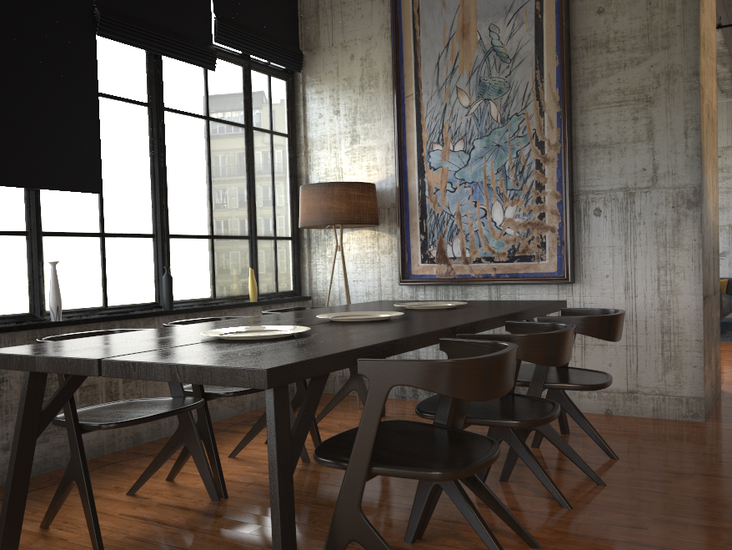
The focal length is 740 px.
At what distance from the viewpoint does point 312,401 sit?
9.30 feet

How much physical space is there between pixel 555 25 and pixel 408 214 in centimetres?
207

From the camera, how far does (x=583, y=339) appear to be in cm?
626

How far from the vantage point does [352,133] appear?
289 inches

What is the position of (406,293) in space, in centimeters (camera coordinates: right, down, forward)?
(39, 18, 709)

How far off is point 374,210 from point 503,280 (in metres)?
1.34

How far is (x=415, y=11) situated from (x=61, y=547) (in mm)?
5368

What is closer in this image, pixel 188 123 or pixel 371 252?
pixel 188 123

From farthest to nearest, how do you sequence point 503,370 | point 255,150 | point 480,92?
1. point 255,150
2. point 480,92
3. point 503,370

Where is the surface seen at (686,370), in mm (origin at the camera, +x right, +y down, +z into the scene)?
(2545, 755, 5856)

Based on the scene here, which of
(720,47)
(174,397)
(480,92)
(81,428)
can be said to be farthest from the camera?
(720,47)

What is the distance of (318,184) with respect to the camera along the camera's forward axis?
664 cm

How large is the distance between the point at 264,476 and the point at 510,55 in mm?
4098

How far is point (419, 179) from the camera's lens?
6.91m

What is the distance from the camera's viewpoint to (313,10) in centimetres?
751

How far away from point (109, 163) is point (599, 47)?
159 inches

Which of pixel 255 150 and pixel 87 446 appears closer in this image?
pixel 87 446

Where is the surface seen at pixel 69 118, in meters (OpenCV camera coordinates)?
(-2.06, -1.08, 5.15)

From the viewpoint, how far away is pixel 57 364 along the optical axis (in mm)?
2948

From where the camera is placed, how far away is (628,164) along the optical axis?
238 inches

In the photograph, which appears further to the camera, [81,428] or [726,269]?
[726,269]

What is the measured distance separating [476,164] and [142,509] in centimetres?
408

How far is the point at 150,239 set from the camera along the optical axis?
19.3 ft
